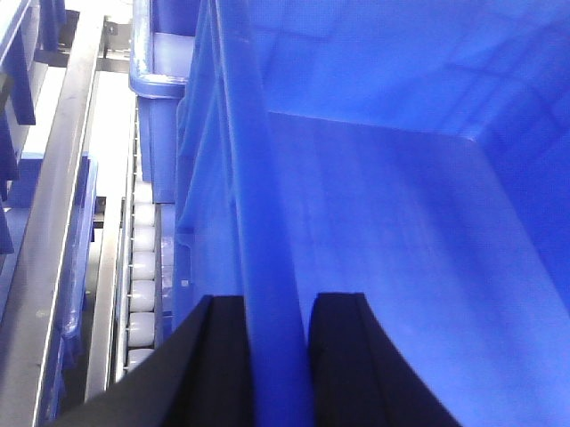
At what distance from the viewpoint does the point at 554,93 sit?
349 millimetres

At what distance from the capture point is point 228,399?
77 millimetres

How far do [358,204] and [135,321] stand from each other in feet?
0.887

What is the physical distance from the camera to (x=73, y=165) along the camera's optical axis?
0.485m

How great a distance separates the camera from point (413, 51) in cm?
31.6

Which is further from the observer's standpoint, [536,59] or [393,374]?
[536,59]

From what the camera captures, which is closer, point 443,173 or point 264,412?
point 264,412

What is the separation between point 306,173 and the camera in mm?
349

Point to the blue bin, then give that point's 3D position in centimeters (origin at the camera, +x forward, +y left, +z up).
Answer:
[401,223], at (35.1, -10.1, -2.3)

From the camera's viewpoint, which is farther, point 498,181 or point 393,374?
point 498,181

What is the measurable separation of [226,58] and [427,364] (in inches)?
9.35

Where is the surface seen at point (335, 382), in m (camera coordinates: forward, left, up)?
(0.078, -0.011, -0.033)

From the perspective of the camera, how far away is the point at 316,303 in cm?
9.8

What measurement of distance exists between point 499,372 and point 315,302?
0.271m

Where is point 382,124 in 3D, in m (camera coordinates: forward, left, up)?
(0.383, -0.094, 0.061)

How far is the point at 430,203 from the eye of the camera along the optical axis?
0.368 meters

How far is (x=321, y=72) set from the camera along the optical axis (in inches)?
12.52

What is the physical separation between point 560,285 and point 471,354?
4.65 inches
